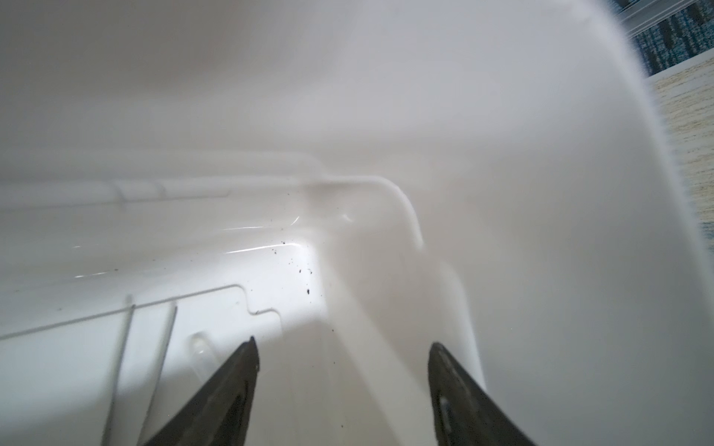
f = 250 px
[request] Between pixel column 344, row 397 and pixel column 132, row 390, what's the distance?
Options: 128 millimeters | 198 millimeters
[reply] 128 millimeters
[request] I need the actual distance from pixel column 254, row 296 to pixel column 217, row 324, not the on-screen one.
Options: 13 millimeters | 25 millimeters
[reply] 25 millimeters
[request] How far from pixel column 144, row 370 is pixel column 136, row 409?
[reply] 17 millimeters
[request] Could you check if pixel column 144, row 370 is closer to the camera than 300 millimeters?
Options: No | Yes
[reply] Yes
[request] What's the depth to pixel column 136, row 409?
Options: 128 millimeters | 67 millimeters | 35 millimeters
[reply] 128 millimeters
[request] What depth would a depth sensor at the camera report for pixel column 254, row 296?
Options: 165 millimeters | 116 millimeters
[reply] 165 millimeters
